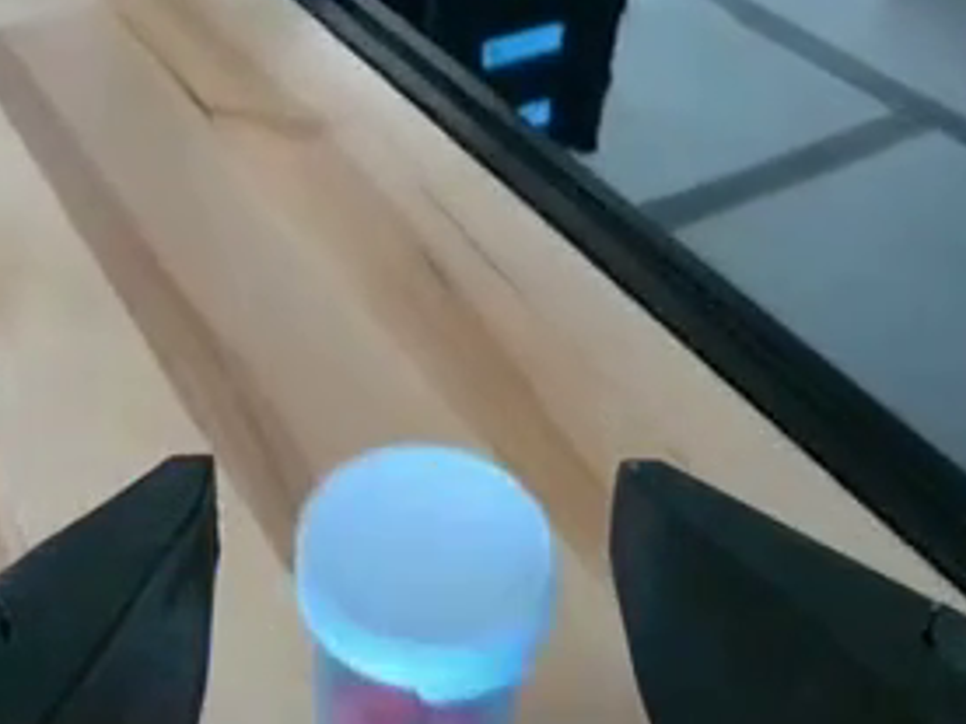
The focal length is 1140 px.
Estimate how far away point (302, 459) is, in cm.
20.5
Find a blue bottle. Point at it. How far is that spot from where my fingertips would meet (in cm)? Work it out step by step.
Where the fingertips would meet: at (438, 516), depth ≈ 11.0 cm
Blue bottle: at (411, 666), depth ≈ 11.0 cm
Ahead = object depth - fingertip depth = 11.0 - 11.0 = 0.0 cm
Right of the fingertips ≈ -0.3 cm
Down from the fingertips ≈ 1.5 cm
Total distance = √(ahead² + right² + down²) = √(0.0² + (-0.3)² + 1.5²) = 1.5 cm
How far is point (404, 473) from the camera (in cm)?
12.1
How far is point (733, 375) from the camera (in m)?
0.22
